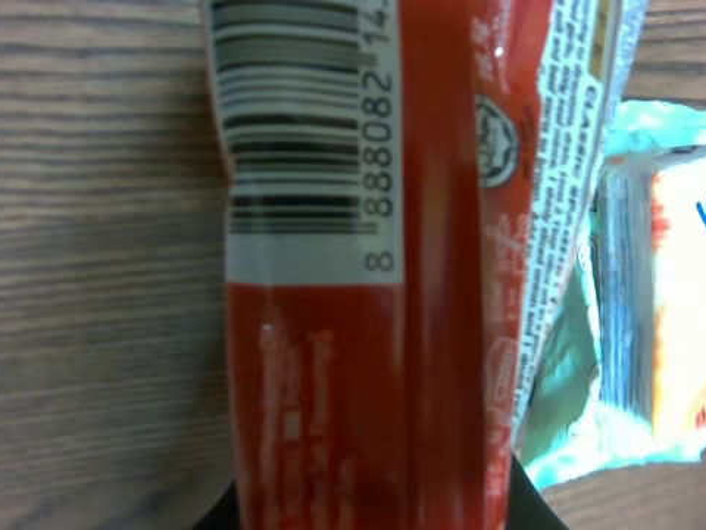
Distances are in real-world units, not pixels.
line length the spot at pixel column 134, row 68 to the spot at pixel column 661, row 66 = 159mm.
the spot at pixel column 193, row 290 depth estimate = 147mm.
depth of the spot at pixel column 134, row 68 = 127mm.
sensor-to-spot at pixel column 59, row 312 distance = 142mm.
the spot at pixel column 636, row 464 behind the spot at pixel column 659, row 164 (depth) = 89mm.
